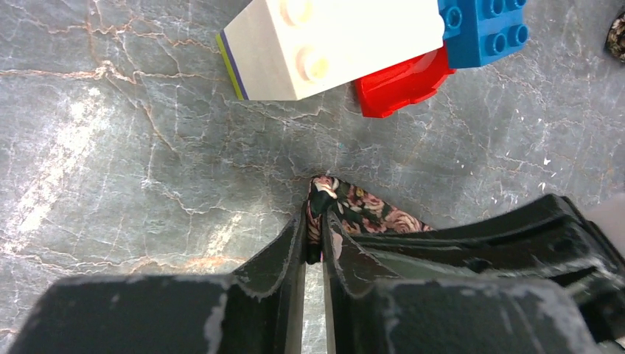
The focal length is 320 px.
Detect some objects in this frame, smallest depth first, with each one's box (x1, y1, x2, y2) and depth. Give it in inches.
white toy block: [217, 0, 444, 100]; 3.8 in
blue toy block: [439, 0, 528, 69]; 5.5 in
red toy block: [355, 45, 455, 118]; 7.1 in

